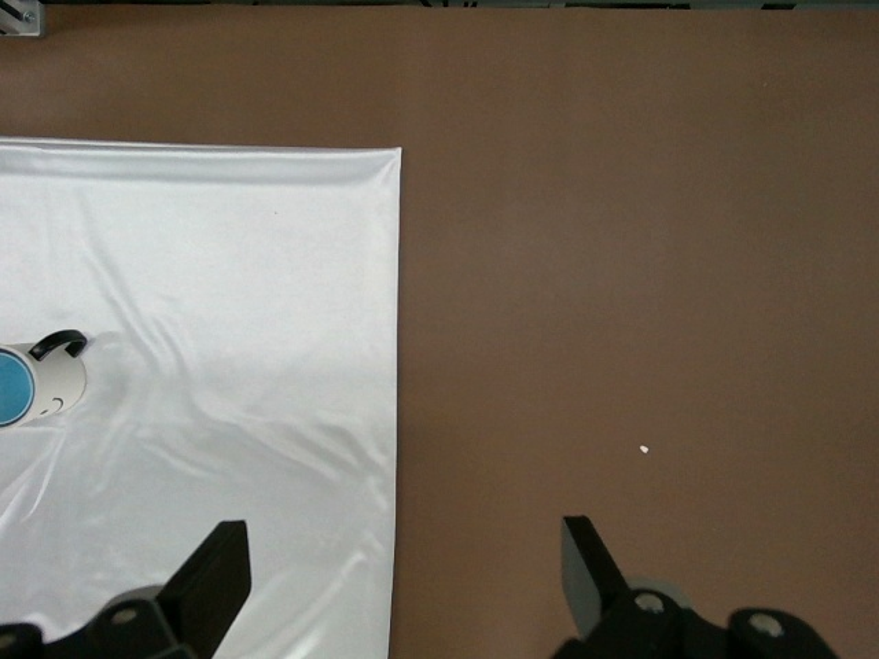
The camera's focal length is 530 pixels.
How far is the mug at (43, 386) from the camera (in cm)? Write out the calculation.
Physical size ≈ 8.7 cm
Endpoints: (43, 338), (43, 416)
Size in the image = 416 − 338 = 78 px
Depth = focal length × physical size / size in the image = 530 × 8.7 / 78 = 59.1 cm
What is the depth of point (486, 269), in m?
0.64
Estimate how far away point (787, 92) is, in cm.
62.3
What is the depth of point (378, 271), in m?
0.64
